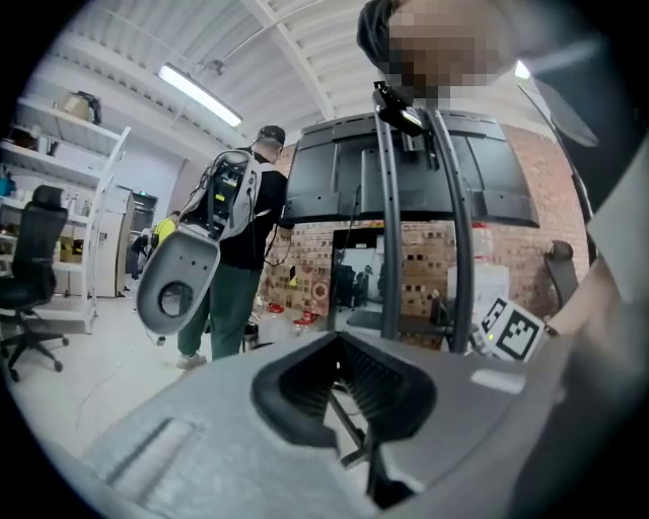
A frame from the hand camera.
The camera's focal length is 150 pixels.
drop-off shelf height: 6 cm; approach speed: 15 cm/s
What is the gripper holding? The gripper doesn't appear to be holding anything.
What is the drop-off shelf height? 6 cm
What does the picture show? A fisheye view of a workshop with a gripper in front, a person in dark clothes wearing equipment on their back, large dark panels on a stand, shelves and a brick wall.
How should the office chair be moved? Roll it gently on its wheels while holding the backrest.
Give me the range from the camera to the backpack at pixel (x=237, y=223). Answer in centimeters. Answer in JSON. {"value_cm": 55.6}
